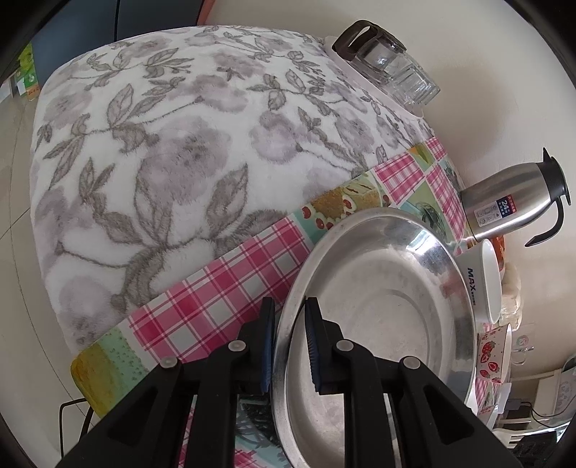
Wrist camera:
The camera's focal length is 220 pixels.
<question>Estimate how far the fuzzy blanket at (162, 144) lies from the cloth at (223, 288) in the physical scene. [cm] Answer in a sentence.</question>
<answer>The segment joining the cloth at (223, 288) and the fuzzy blanket at (162, 144) has a length of 11.1 cm.</answer>
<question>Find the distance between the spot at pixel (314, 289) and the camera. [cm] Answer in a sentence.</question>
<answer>The estimated depth of the spot at pixel (314, 289) from the camera is 13.5 cm.</answer>
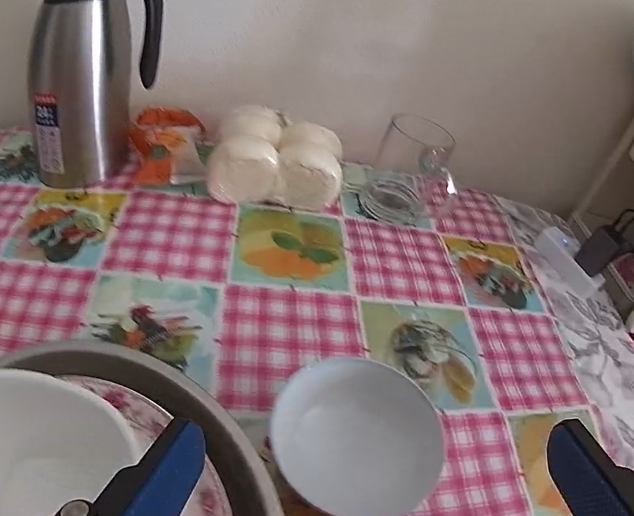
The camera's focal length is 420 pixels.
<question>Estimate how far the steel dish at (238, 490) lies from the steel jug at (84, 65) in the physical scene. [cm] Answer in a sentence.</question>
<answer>The segment joining the steel jug at (84, 65) and the steel dish at (238, 490) has a length of 40.7 cm.</answer>
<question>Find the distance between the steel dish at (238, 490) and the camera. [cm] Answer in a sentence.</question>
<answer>The estimated depth of the steel dish at (238, 490) from the camera is 20.1 cm.</answer>
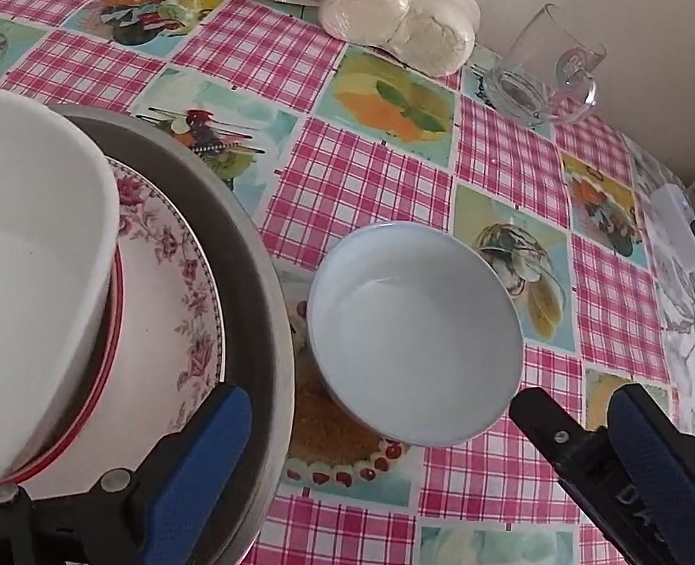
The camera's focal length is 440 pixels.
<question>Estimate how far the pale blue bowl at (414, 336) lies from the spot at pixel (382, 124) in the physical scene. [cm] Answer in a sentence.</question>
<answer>The segment joining the spot at pixel (382, 124) and the pale blue bowl at (414, 336) has a length of 18.4 cm.</answer>
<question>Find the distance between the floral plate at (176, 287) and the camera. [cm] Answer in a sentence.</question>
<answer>The estimated depth of the floral plate at (176, 287) from the camera is 18.6 cm.</answer>
